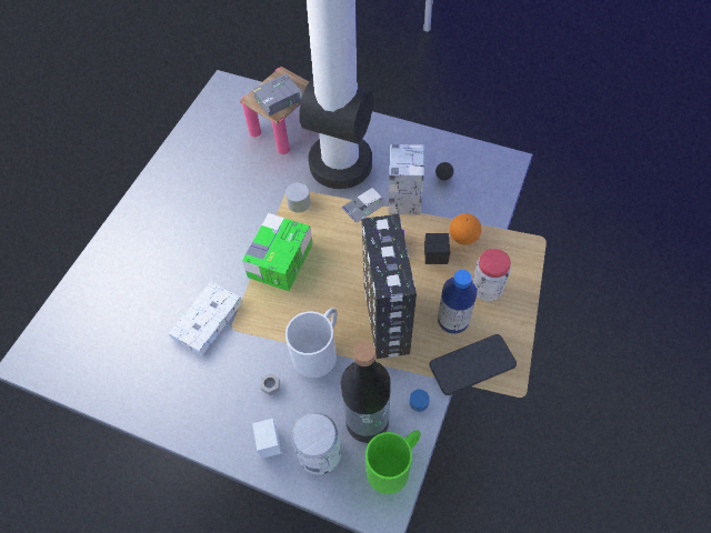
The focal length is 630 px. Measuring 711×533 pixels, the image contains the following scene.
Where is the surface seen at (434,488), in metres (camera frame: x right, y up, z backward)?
(0.215, -0.599, -1.706)

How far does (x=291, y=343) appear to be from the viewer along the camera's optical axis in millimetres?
1146

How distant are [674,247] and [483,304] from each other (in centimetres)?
118.7

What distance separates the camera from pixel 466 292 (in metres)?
1.091

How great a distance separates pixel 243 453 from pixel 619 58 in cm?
227.6

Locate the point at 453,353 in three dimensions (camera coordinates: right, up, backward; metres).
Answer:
(0.182, -0.161, -1.167)

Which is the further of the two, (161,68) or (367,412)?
(161,68)

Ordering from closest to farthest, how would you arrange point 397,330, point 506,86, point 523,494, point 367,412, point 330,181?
point 367,412
point 397,330
point 330,181
point 523,494
point 506,86

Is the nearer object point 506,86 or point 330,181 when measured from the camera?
point 330,181

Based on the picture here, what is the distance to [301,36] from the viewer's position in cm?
270.3

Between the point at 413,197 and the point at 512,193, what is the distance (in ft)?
0.768

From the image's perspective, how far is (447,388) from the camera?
1.133 meters

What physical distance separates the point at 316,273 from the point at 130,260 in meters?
0.389

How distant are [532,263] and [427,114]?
1302mm

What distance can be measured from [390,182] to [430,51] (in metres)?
1.568

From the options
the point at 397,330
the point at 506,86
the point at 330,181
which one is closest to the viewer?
the point at 397,330

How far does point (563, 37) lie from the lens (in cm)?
264.9

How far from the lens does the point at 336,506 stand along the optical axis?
104.0 centimetres

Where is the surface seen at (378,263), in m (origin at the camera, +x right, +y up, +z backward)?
(0.037, 0.004, -1.012)

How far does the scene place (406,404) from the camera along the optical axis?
112.8cm

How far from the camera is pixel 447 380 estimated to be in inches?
44.89

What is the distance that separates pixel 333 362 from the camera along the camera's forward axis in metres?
1.158

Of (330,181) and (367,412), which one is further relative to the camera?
(330,181)
